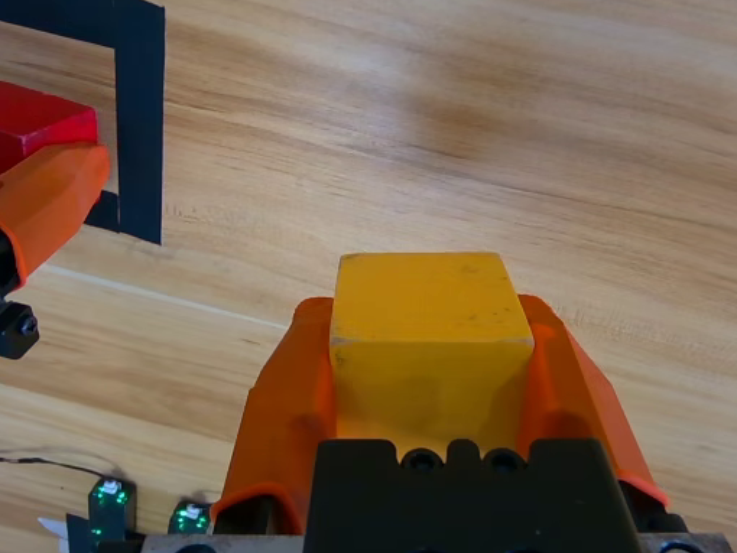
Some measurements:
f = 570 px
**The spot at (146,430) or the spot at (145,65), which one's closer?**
the spot at (145,65)

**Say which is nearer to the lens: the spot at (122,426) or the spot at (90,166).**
the spot at (90,166)

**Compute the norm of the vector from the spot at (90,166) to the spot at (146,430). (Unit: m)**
approximately 0.182 metres

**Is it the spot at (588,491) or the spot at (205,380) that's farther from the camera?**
the spot at (205,380)

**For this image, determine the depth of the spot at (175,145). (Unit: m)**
approximately 0.240 metres

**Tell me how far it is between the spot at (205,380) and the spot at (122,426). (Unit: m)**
approximately 0.071 metres

